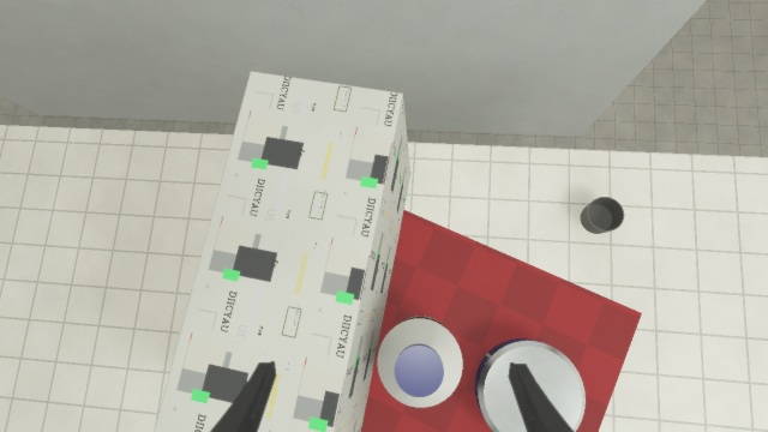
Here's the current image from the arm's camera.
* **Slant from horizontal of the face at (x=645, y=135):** 0 degrees
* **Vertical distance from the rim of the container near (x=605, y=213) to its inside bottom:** 2 cm
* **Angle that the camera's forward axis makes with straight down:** 12 degrees
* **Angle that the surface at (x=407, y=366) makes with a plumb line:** 90 degrees
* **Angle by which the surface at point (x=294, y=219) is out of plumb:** 90 degrees
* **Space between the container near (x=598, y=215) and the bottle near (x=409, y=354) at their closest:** 16 cm
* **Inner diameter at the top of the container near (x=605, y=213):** 3 cm
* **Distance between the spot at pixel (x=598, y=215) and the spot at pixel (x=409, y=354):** 25 cm
